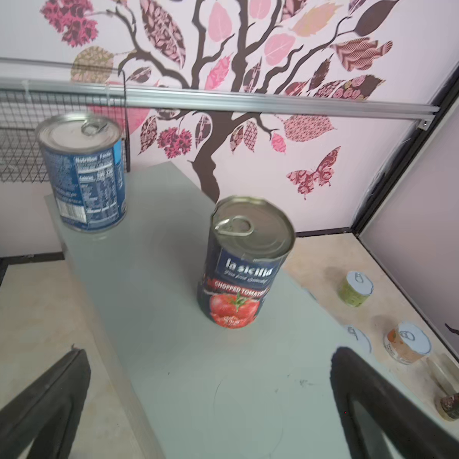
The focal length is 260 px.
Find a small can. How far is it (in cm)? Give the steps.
Position in the image: (79, 139)
Edges: (50, 181), (122, 160)
Size in pixels = √((122 − 50)² + (181 − 160)²) = 75 px
True size ≈ 7.8 cm
Distance from the camera = focal length × true size / size in pixels = 260 × 7.8 / 75 = 27.0 cm
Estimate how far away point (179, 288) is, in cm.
28.9
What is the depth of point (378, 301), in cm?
74.8
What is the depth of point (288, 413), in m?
0.22
